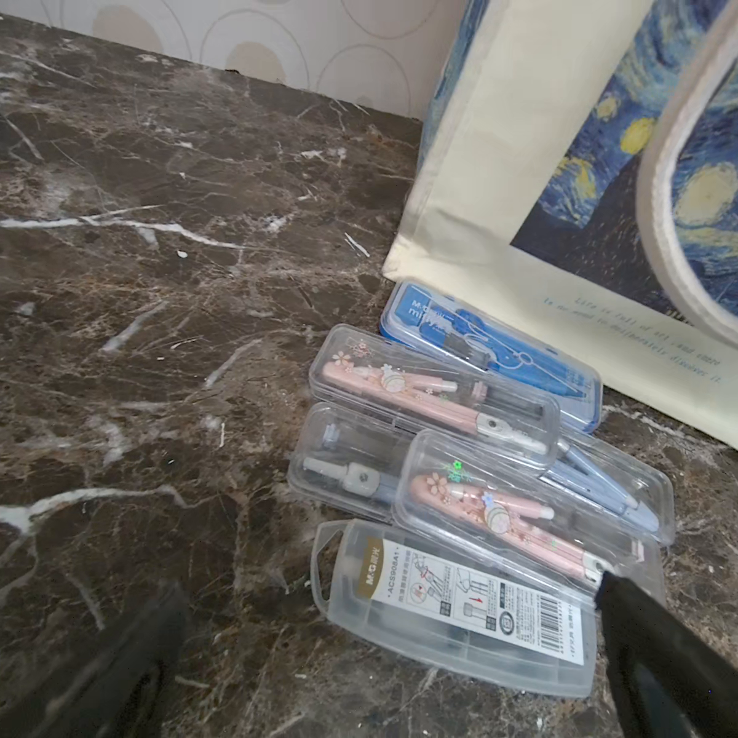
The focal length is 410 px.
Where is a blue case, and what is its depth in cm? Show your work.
Location: (429, 321)
Endpoints: (388, 302), (600, 407)
Size in the image = √((600 - 388)² + (407 - 302)²) = 237 px
Real size ≈ 15.8 cm
Distance from the camera = focal length · real size / size in the image = 410 · 15.8 / 237 = 27.3 cm
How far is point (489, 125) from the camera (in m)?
0.208
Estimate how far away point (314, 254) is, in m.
0.292
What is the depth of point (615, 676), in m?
0.088
